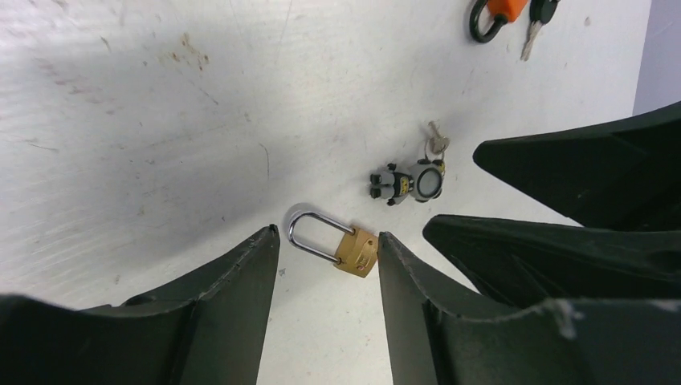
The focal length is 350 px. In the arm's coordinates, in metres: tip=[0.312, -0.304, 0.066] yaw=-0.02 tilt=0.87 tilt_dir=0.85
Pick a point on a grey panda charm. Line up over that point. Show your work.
Grey panda charm: pixel (417, 180)
Going straight down, the gripper lands at: (267, 204)
Offset right in the image ≈ 0.102 m
Offset up in the image ≈ 0.004 m
Image right, in the arm's axes = (cos(yaw), sin(yaw)) = (cos(-0.02), sin(-0.02)) = (1.000, -0.020)
Image up, in the arm's axes = (-sin(yaw), cos(yaw)) = (0.020, 1.000)
Move = offset right × image right + offset up × image up = 0.102 × (1.000, -0.020) + 0.004 × (0.020, 1.000) = (0.102, 0.002) m
Goal = tip + move = (0.312, -0.304) + (0.102, 0.002) = (0.414, -0.302) m
Length of the move = √(0.102² + 0.002²) = 0.102 m
Lined up before the move (within 0.02 m)? 0.102 ≥ 0.02, so no
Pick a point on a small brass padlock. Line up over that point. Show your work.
Small brass padlock: pixel (356, 257)
Going straight down, the gripper lands at: (267, 204)
Offset right in the image ≈ 0.057 m
Offset up in the image ≈ -0.043 m
Image right, in the arm's axes = (cos(yaw), sin(yaw)) = (cos(-0.02), sin(-0.02)) = (1.000, -0.020)
Image up, in the arm's axes = (-sin(yaw), cos(yaw)) = (0.020, 1.000)
Move = offset right × image right + offset up × image up = 0.057 × (1.000, -0.020) + (-0.043) × (0.020, 1.000) = (0.056, -0.044) m
Goal = tip + move = (0.312, -0.304) + (0.056, -0.044) = (0.368, -0.348) m
Length of the move = √(0.056² + (-0.044)²) = 0.071 m
Lined up before the move (within 0.02 m)? 0.071 ≥ 0.02, so no
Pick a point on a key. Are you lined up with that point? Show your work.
Key: pixel (540, 18)
Going straight down, the gripper lands at: (267, 204)
Offset right in the image ≈ 0.251 m
Offset up in the image ≈ 0.128 m
Image right, in the arm's axes = (cos(yaw), sin(yaw)) = (cos(-0.02), sin(-0.02)) = (1.000, -0.020)
Image up, in the arm's axes = (-sin(yaw), cos(yaw)) = (0.020, 1.000)
Move = offset right × image right + offset up × image up = 0.251 × (1.000, -0.020) + 0.128 × (0.020, 1.000) = (0.254, 0.123) m
Goal = tip + move = (0.312, -0.304) + (0.254, 0.123) = (0.566, -0.181) m
Length of the move = √(0.254² + 0.123²) = 0.282 m
Lined up (within 0.02 m)? 0.282 ≥ 0.02, so no
